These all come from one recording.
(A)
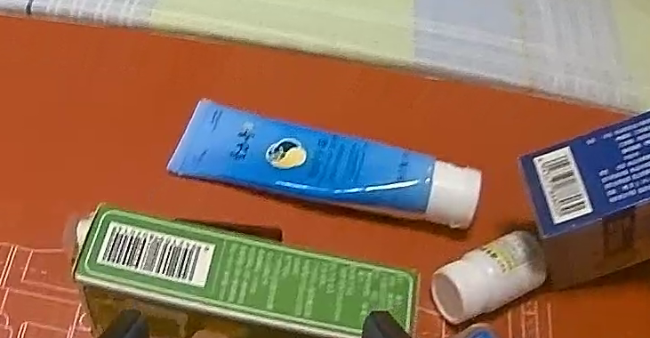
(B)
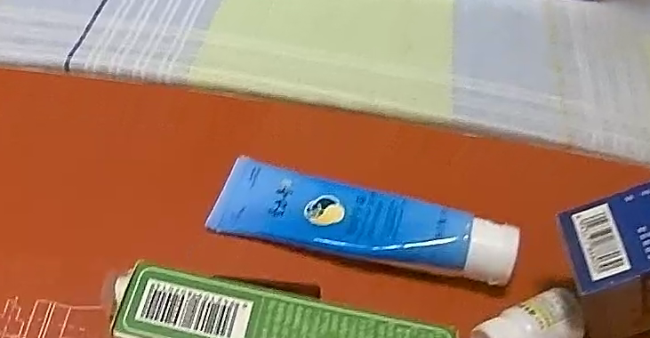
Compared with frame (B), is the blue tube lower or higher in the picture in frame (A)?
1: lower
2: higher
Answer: 2
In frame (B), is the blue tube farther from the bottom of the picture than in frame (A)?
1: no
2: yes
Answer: 1
